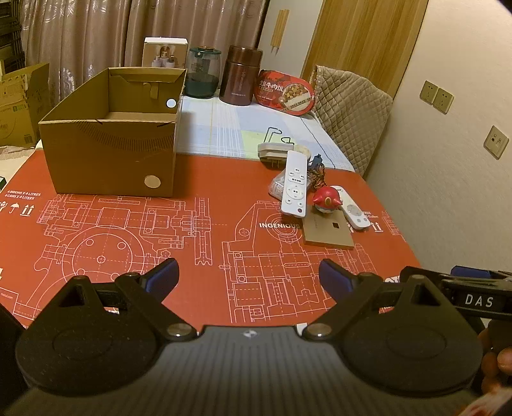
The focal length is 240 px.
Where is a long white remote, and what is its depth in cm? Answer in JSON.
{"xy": [294, 192], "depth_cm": 38.0}
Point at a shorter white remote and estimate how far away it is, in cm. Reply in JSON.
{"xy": [358, 220], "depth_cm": 40.1}
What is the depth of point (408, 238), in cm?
86.8
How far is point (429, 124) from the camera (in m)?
0.75
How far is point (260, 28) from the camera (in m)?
1.27
